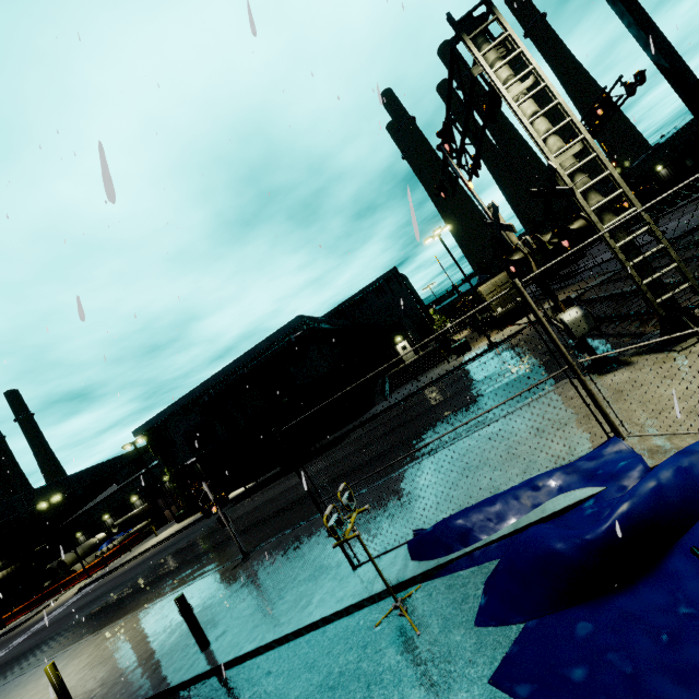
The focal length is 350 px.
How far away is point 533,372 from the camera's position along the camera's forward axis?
13219 millimetres

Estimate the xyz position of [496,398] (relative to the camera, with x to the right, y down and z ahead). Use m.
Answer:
(5.45, 1.80, 12.98)

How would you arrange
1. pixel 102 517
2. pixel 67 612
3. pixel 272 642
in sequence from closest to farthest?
pixel 272 642, pixel 67 612, pixel 102 517

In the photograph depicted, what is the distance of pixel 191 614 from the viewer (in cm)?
732

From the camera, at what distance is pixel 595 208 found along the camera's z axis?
7488mm

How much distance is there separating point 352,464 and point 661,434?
510 inches

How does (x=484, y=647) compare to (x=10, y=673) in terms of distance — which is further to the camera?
(x=10, y=673)

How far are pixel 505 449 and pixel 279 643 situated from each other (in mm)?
5790

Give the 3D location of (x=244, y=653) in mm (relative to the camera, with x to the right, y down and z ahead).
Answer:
(-1885, 5439, 6250)

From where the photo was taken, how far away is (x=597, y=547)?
11.9 ft

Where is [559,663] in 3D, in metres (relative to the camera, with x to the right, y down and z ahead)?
(1.92, 2.87, 3.19)

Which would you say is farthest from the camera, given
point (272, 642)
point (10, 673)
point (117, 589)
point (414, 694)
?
point (117, 589)

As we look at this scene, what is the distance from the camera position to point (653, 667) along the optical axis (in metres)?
2.76

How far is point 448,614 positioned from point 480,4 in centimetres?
1174

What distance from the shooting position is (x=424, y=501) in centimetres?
772

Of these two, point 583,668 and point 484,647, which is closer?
point 583,668

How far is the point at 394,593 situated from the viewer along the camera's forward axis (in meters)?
5.58

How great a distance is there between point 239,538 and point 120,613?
6.33 m

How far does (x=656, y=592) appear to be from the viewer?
3.28 metres

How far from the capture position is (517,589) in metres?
4.00

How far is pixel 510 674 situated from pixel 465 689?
52 centimetres

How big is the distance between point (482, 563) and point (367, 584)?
6.88ft

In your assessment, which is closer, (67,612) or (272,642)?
(272,642)
